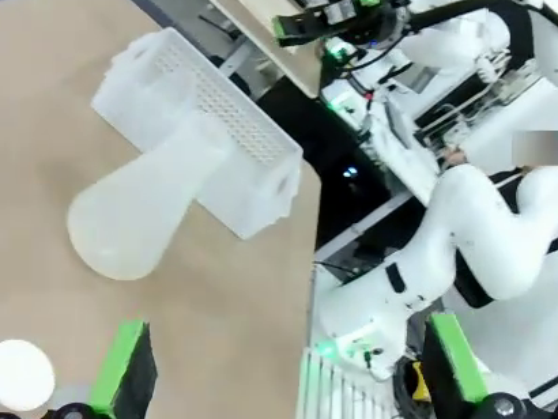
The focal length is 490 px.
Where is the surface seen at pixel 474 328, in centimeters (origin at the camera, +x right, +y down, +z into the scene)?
(130.0, 80.4, 306.0)

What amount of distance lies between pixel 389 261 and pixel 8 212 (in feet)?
2.131

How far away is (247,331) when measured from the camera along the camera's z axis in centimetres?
54.2

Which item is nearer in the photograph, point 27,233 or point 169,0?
point 27,233

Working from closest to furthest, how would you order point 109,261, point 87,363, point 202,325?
1. point 87,363
2. point 109,261
3. point 202,325

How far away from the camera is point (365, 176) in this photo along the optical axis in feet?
8.506

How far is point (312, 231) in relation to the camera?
80.9 cm

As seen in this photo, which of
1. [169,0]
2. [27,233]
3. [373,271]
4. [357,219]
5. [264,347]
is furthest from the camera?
[169,0]

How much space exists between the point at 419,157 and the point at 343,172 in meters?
0.438

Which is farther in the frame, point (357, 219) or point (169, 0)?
point (169, 0)

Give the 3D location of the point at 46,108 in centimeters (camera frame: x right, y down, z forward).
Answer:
(-26.3, -11.3, 50.7)

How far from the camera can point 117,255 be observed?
1.403 ft

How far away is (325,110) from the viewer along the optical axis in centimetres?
186.8

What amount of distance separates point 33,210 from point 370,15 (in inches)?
15.15

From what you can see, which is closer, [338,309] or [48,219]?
[48,219]

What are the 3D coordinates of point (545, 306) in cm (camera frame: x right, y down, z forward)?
(164.2, 61.5, 271.1)

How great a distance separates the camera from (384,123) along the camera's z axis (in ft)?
7.294

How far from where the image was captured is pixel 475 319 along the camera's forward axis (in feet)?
10.149

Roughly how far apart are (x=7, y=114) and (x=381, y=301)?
2.191 feet

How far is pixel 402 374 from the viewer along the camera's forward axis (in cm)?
96.2

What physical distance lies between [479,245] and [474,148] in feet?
13.193

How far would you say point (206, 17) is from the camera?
371.6 centimetres

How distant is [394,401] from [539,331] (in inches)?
86.32
